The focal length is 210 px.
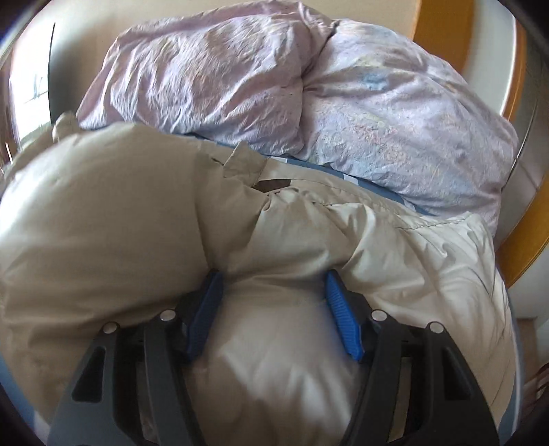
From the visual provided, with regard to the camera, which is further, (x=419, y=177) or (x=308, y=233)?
(x=419, y=177)

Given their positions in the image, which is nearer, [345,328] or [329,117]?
[345,328]

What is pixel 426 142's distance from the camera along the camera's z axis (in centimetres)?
27.6

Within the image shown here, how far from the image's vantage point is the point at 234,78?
0.980ft

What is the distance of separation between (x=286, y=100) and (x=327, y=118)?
7.8cm

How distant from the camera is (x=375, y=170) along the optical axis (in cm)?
33.2

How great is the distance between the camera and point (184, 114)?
0.321 m

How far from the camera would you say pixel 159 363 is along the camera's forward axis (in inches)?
1.89

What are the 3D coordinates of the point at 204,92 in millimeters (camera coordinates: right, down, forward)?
(-121, -229, 302)

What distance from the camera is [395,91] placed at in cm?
27.9

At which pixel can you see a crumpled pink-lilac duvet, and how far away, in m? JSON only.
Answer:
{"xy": [275, 96], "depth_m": 0.307}

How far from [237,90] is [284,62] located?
98 mm

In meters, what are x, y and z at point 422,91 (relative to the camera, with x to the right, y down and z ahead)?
(0.268, -0.240, 0.251)

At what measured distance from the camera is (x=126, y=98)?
30.3 centimetres

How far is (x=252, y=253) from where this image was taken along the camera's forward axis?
0.363ft

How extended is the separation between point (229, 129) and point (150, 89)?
199mm
